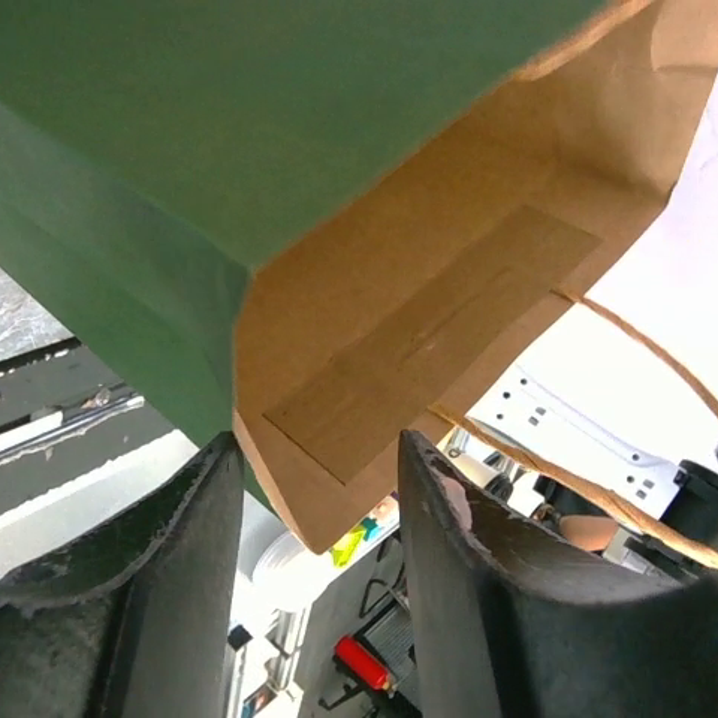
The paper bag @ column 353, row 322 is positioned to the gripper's right.
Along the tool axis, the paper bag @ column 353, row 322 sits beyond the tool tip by 9 centimeters.
